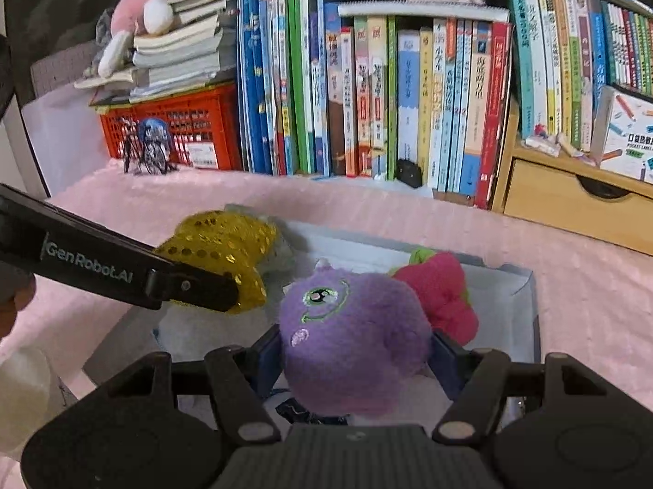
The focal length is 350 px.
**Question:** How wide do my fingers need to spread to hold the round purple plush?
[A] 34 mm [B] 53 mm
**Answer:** B

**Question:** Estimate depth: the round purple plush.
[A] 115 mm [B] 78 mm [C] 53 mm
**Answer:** A

